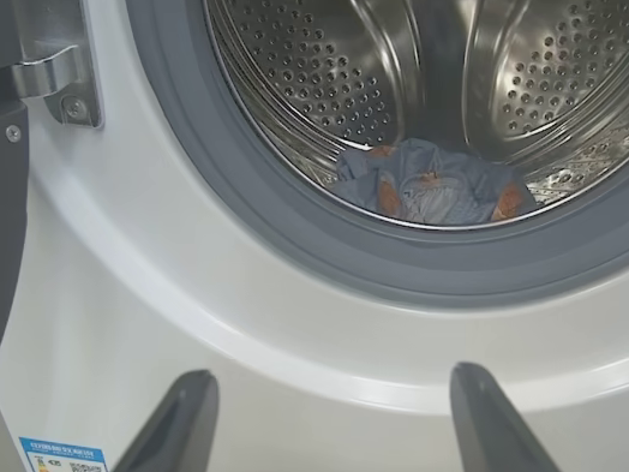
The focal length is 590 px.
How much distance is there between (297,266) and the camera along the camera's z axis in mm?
346

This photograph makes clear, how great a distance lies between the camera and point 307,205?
1.150 feet

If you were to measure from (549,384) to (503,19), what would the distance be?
35.6cm

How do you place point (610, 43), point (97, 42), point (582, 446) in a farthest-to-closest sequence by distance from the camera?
point (610, 43)
point (582, 446)
point (97, 42)

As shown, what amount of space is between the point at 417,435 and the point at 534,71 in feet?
1.211

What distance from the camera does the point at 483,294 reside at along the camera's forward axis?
346 mm

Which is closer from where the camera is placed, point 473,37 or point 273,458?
point 273,458

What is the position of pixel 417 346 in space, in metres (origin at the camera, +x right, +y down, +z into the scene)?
(0.066, 0.071, 0.369)

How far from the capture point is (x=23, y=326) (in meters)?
0.372

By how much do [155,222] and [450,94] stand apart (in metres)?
0.367

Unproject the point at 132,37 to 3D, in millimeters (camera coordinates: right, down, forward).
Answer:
(-84, -92, 286)

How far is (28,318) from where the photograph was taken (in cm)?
36.9

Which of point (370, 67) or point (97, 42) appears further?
point (370, 67)

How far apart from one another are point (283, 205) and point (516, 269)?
139 millimetres

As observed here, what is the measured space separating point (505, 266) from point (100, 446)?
316 mm

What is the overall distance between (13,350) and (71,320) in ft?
0.183

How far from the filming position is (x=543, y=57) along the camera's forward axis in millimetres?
556

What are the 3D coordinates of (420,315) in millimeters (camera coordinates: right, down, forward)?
(66, 49, 357)

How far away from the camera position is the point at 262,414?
1.287ft

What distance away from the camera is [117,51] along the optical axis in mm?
291

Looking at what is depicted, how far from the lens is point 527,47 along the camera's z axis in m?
0.558

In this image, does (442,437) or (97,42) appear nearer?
(97,42)

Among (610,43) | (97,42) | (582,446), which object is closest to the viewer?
(97,42)
